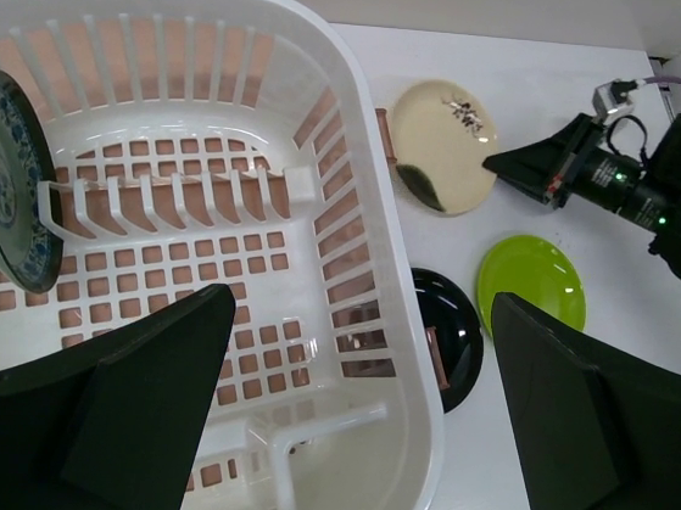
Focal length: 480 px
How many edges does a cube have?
12 edges
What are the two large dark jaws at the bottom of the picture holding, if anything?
The jaws are apart and are not holding anything.
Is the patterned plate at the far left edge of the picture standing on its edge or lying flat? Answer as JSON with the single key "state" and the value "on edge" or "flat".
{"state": "on edge"}
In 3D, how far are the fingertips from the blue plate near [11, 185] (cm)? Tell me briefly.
Looks like 30.0 cm.
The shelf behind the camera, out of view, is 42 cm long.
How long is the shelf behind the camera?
42 cm
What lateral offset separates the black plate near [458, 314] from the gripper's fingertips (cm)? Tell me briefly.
8.9 cm right, more or less.
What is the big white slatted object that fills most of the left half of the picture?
A dish rack
